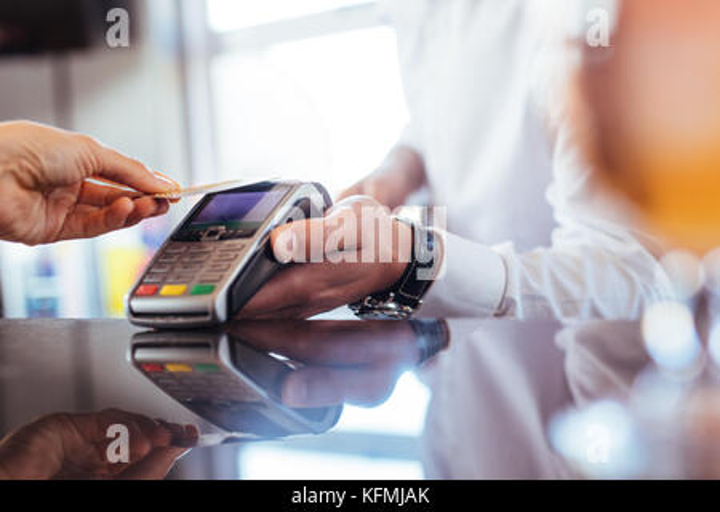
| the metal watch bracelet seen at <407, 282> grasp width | 2.4 cm. |
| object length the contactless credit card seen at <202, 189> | 7.8 cm. |
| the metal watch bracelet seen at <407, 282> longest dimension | 8.7 cm. |
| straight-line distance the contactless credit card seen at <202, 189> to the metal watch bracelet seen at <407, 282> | 18.9 cm. |
